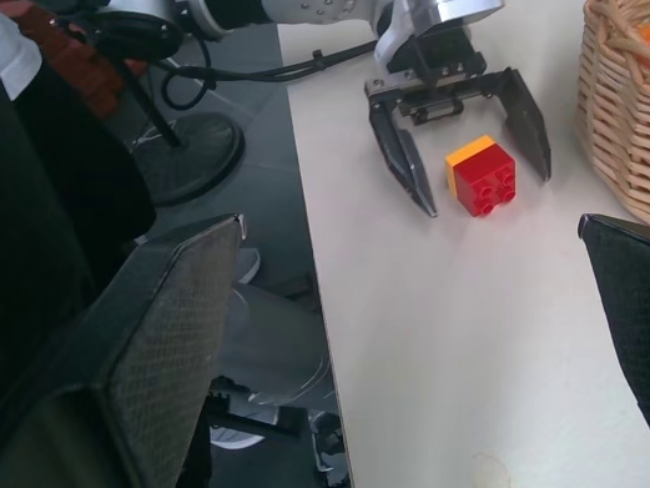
will need to grip the red studded block at <485, 175>, how wide is it approx. 3.9 cm
What's the distance to the red studded block at <485, 175> from the camera position? approx. 27.3 cm
